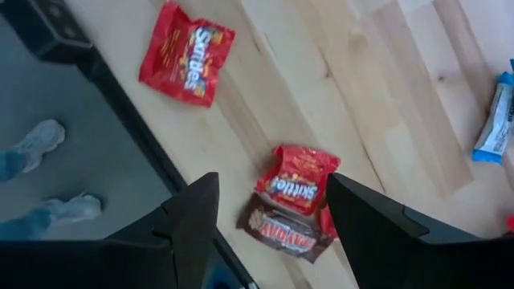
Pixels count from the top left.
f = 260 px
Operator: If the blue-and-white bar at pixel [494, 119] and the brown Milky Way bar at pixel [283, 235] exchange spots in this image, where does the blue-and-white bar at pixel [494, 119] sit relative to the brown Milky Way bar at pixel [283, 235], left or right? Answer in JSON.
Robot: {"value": "left"}
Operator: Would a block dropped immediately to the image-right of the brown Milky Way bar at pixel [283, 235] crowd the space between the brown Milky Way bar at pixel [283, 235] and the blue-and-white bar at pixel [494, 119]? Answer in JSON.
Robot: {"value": "yes"}
